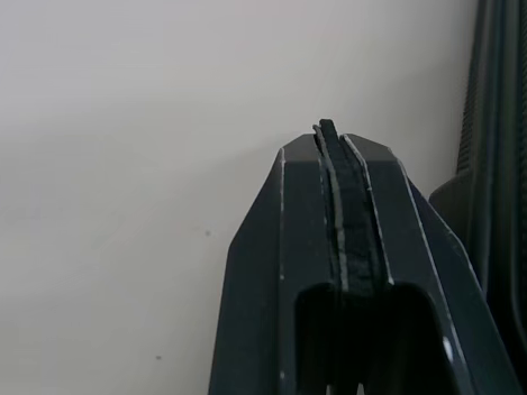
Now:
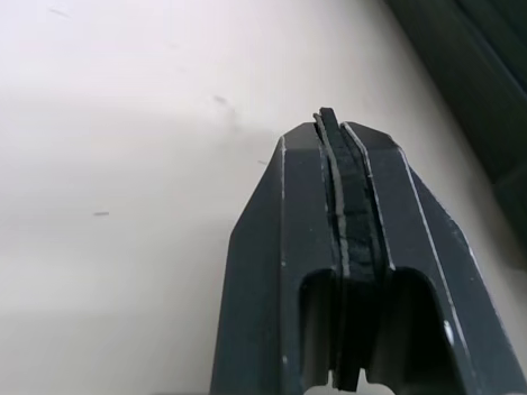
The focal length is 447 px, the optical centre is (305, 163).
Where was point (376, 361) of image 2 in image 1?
on the gripper
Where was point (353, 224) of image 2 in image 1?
on the gripper
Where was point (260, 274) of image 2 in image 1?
on the gripper
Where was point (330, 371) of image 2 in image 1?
on the gripper
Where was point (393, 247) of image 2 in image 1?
on the gripper
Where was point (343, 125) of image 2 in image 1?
on the gripper
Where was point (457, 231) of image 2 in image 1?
on the gripper
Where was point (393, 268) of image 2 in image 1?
on the gripper
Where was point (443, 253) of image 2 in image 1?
on the gripper
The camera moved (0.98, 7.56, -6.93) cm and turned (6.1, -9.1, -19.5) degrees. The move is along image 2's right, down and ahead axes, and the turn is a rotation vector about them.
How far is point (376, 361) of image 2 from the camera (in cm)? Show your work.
Match in image 1: it moves with the camera, so can't triangulate
Estimated depth: about 6.3 cm
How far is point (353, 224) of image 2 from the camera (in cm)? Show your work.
Match in image 1: it moves with the camera, so can't triangulate
Estimated depth: about 6.1 cm
